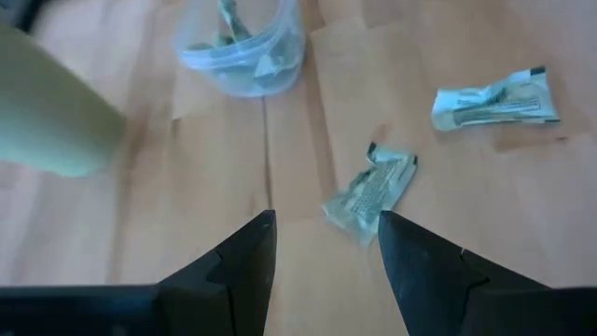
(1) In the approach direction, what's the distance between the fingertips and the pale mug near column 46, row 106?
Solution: 4.7 inches more.
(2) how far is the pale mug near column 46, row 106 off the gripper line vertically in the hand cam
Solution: Go 1.0 inches up.
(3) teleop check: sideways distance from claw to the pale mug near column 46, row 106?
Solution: About 7.6 inches to the left, I think.
